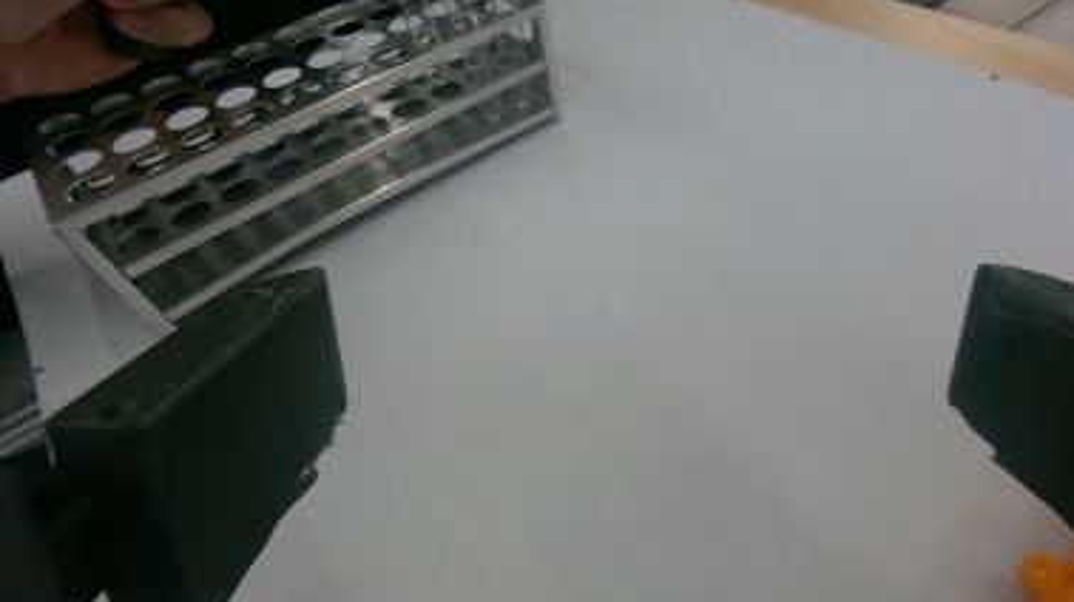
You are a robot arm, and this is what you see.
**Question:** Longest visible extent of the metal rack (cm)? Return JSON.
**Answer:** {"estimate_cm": 24.1}

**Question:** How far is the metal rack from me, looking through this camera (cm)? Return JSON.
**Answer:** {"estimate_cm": 27.8}

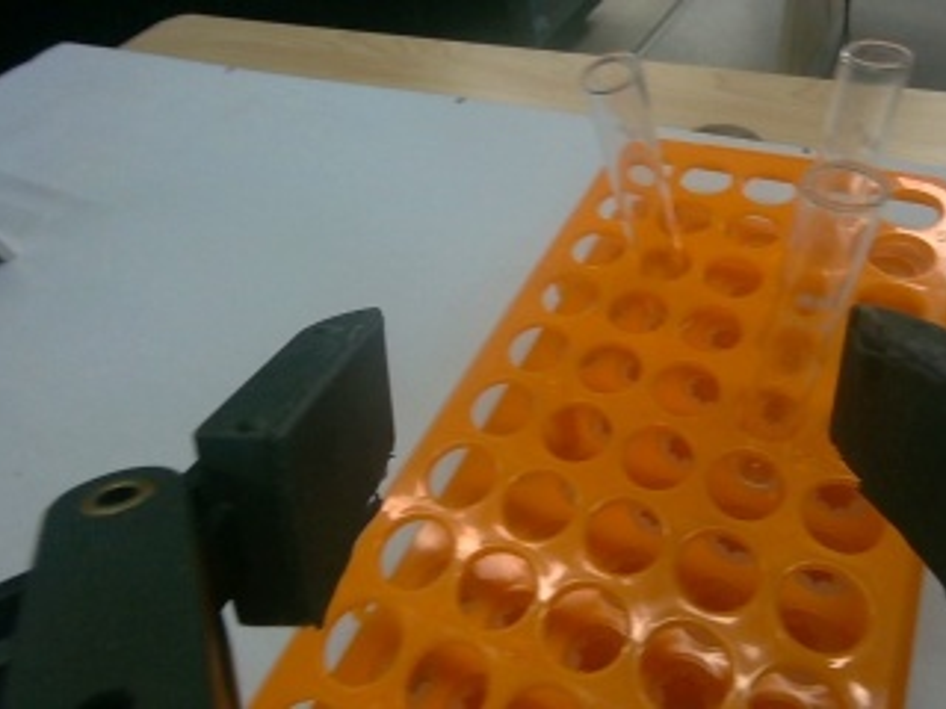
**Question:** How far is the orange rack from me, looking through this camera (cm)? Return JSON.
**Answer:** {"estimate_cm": 14.9}

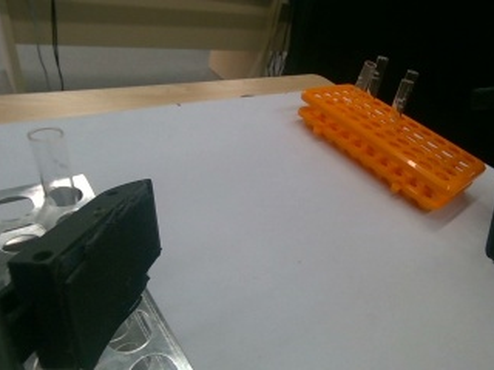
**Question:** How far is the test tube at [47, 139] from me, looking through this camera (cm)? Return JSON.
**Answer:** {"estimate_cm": 16.4}

